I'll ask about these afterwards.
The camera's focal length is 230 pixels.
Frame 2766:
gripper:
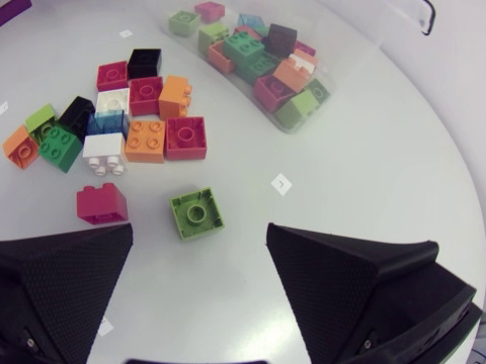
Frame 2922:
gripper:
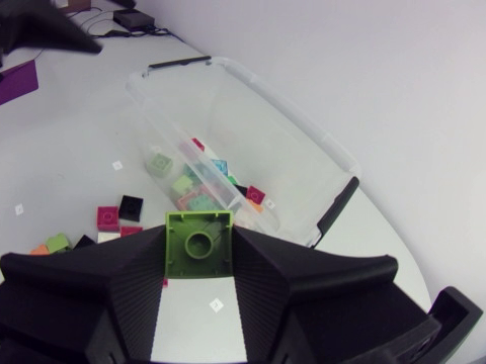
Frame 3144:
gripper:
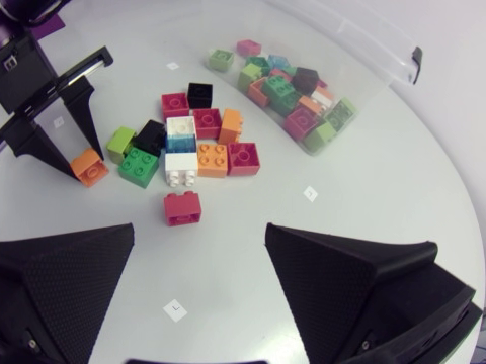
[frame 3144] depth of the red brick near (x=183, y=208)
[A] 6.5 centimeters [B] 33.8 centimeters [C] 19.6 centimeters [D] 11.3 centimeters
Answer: [C] 19.6 centimeters
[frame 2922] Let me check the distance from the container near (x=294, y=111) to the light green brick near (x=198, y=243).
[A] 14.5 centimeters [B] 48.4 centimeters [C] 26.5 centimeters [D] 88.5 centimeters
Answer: [C] 26.5 centimeters
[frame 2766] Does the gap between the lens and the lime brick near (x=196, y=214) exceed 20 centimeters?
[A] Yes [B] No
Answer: [B] No
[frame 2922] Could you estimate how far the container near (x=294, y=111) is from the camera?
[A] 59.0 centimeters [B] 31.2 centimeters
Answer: [B] 31.2 centimeters
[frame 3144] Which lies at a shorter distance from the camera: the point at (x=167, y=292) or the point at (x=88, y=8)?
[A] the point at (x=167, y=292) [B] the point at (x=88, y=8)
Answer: [A] the point at (x=167, y=292)
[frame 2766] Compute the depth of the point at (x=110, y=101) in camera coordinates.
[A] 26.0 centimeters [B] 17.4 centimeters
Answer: [B] 17.4 centimeters
